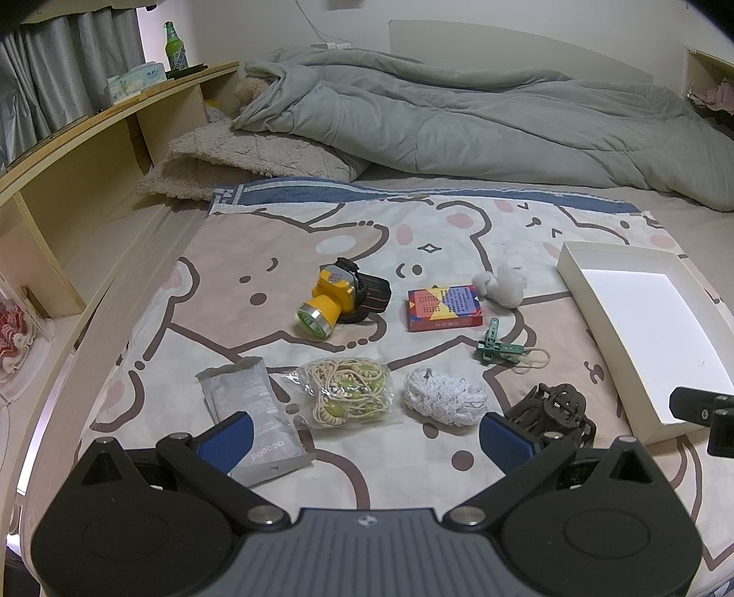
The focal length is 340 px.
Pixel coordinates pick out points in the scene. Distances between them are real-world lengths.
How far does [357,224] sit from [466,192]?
0.245 m

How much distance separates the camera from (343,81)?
70.5 cm

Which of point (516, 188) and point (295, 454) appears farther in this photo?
point (516, 188)

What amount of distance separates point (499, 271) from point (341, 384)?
24.4 cm

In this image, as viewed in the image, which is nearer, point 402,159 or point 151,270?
point 151,270

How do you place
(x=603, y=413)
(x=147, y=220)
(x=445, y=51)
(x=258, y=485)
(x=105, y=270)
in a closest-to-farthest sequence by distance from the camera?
(x=258, y=485) < (x=603, y=413) < (x=105, y=270) < (x=147, y=220) < (x=445, y=51)

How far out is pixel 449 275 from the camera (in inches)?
19.10

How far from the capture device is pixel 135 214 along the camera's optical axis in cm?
66.9

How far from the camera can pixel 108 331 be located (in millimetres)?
443

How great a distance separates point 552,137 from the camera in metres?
0.673

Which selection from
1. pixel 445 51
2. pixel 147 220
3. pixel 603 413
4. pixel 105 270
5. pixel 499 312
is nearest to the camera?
pixel 603 413

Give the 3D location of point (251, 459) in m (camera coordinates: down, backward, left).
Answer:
(0.112, -0.289, 0.106)

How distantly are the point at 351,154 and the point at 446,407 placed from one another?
2.126ft

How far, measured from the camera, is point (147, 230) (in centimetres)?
61.2

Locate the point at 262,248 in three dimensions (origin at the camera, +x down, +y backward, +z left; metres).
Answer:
(-0.150, -0.550, 0.177)

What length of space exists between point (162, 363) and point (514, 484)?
0.415 meters

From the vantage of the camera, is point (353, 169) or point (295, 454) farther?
point (353, 169)

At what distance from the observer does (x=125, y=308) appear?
18.63 inches

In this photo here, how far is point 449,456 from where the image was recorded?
1.011ft

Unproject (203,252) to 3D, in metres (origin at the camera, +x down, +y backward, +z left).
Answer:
(-0.141, -0.515, 0.274)

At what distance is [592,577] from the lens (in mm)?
37

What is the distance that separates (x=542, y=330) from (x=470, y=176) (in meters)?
0.494

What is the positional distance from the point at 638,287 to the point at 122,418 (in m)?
0.767
